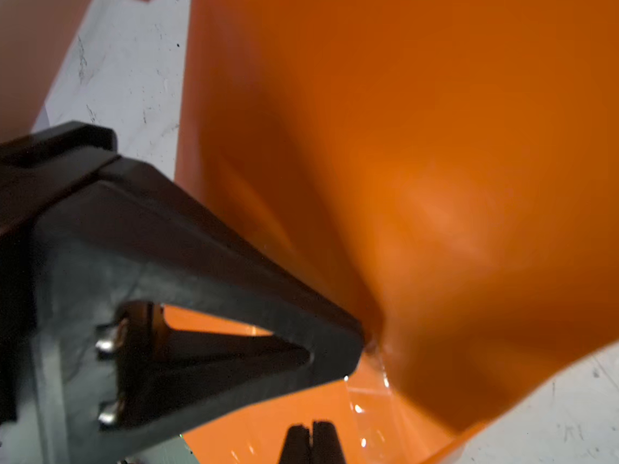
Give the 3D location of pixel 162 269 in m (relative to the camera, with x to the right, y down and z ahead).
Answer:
(-0.030, 0.007, 0.073)

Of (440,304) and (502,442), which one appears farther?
(502,442)

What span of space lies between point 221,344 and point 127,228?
0.049m

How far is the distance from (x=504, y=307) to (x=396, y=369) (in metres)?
0.034

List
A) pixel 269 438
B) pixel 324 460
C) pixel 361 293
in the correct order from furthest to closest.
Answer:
pixel 269 438 → pixel 361 293 → pixel 324 460

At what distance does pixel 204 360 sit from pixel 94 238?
0.167 ft

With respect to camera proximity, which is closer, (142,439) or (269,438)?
(142,439)

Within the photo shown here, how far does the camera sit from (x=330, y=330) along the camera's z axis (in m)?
0.094

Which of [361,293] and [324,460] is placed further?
[361,293]

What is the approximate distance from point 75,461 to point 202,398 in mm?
30

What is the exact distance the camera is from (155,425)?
0.091 meters

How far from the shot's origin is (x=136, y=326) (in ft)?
0.290

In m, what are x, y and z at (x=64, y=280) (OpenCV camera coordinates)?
(-0.045, 0.008, 0.067)

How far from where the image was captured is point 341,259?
0.109 metres

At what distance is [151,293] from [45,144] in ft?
0.179

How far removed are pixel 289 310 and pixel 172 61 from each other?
0.243 m

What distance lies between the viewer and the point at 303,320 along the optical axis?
91mm

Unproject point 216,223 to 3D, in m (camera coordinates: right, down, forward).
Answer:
(-0.025, -0.002, 0.098)

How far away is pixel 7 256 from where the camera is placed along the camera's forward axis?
60mm

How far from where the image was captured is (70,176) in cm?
8.2

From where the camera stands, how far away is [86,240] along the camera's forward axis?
0.067 m

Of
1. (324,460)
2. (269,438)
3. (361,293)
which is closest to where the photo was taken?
(324,460)

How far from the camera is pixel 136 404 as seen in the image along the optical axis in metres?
0.093
